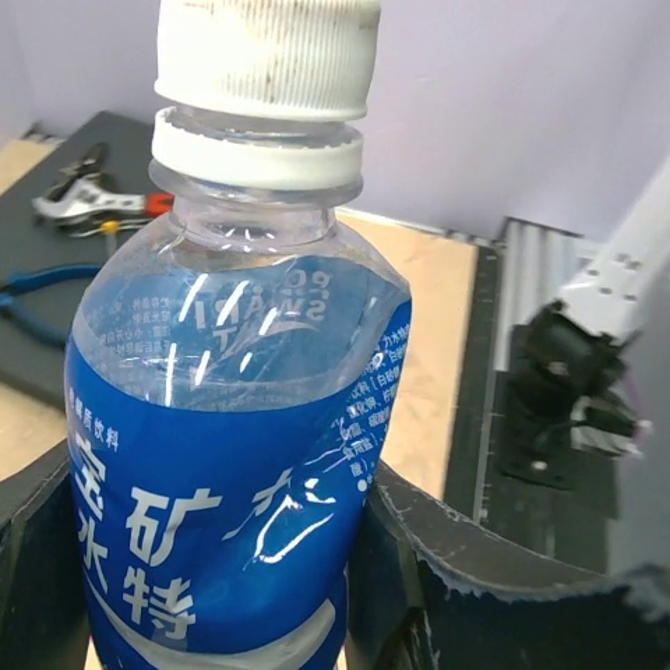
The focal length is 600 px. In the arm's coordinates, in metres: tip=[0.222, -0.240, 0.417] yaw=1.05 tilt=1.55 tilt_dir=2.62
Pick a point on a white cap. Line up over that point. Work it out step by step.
White cap: pixel (263, 59)
Spot straight below the gripper: (222, 437)
Gap right in the image ≈ 0.009 m
Gap up in the image ≈ -0.003 m
Image right, in the arm's axes = (cos(yaw), sin(yaw)) = (cos(1.05), sin(1.05)) = (0.498, 0.867)
Image up, in the arm's axes = (-sin(yaw), cos(yaw)) = (-0.867, 0.498)
Move = gap right × image right + gap up × image up = 0.009 × (0.498, 0.867) + (-0.003) × (-0.867, 0.498) = (0.007, 0.006) m
Target = tip + move = (0.222, -0.240) + (0.007, 0.006) = (0.229, -0.234) m
Length of the move = √(0.007² + 0.006²) = 0.009 m
Already lined up (within 0.02 m)? 0.009 < 0.02, so yes
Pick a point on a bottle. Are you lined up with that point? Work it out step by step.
Bottle: pixel (237, 341)
Spot straight below the gripper: (222, 437)
Gap right in the image ≈ 0.005 m
Gap up in the image ≈ -0.025 m (measured in the arm's xy plane; from this camera angle, the point appears above the landing spot)
Image right, in the arm's axes = (cos(yaw), sin(yaw)) = (cos(1.05), sin(1.05)) = (0.498, 0.867)
Image up, in the arm's axes = (-sin(yaw), cos(yaw)) = (-0.867, 0.498)
Move = gap right × image right + gap up × image up = 0.005 × (0.498, 0.867) + (-0.025) × (-0.867, 0.498) = (0.024, -0.008) m
Target = tip + move = (0.222, -0.240) + (0.024, -0.008) = (0.246, -0.248) m
Length of the move = √(0.024² + (-0.008)²) = 0.025 m
Lined up (within 0.02 m)? 0.025 ≥ 0.02, so no
